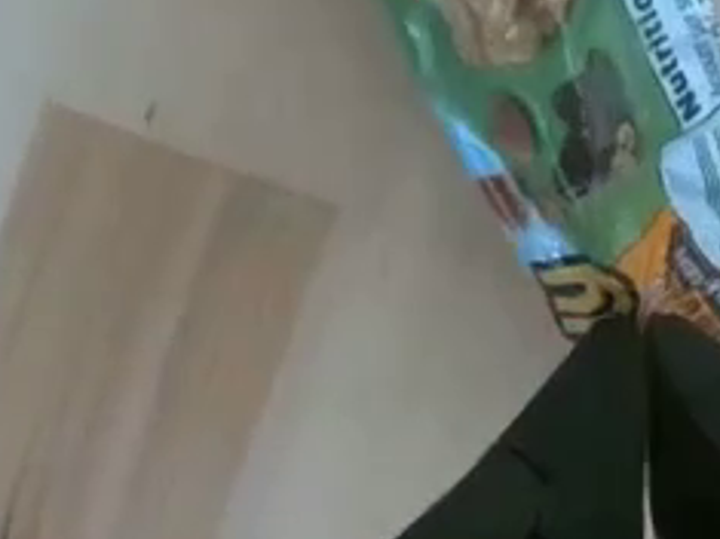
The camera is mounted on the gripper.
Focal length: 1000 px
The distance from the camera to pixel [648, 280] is 4.1 inches.
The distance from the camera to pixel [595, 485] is 2.7 inches.
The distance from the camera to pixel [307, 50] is 4.9 inches.
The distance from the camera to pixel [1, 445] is 5.5 inches.
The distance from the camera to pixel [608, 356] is 3.6 inches.
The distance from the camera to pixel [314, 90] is 4.9 inches.
